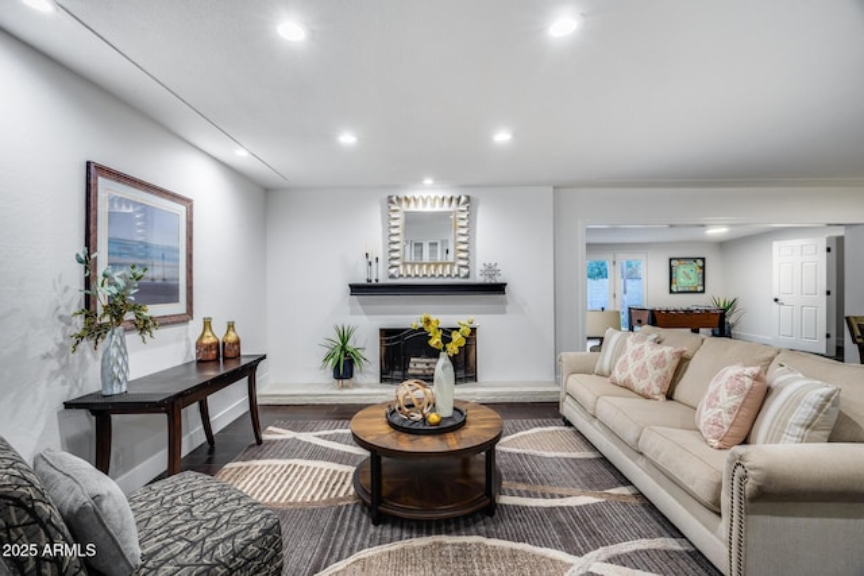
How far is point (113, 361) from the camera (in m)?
2.143
